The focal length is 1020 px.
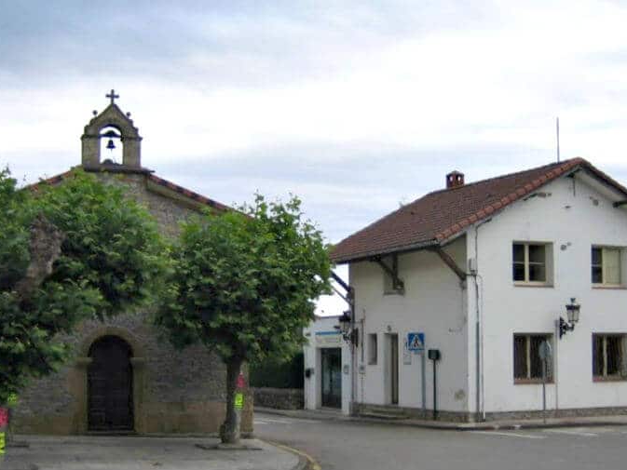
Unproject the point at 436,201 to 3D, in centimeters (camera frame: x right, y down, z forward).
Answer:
(421, -115, 3491)

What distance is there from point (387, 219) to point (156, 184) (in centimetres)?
1395

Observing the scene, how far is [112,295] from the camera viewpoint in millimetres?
17117

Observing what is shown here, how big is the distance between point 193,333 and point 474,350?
10.9 metres

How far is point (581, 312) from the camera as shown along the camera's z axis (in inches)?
1192

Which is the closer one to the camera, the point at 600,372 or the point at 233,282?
the point at 233,282

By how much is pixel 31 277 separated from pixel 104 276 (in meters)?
1.93

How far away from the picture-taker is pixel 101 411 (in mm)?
22934

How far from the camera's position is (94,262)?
17.0 m

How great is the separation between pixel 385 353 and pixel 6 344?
749 inches

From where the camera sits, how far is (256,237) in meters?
20.6

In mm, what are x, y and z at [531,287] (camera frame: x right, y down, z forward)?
(6357, 1521, 29683)

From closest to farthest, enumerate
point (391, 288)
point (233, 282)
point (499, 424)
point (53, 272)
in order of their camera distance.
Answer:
1. point (53, 272)
2. point (233, 282)
3. point (499, 424)
4. point (391, 288)

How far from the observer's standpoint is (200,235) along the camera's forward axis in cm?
2072

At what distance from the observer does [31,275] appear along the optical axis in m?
15.0

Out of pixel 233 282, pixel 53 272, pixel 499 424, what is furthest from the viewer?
pixel 499 424

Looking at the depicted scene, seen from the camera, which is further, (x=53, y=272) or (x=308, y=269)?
(x=308, y=269)

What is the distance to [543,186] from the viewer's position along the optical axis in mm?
30063

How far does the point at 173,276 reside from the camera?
19.9 metres

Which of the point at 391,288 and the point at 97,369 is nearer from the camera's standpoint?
the point at 97,369

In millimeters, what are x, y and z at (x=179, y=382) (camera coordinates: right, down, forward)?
(-3034, 3330, 23221)

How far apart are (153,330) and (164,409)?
1.79 meters

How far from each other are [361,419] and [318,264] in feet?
41.9
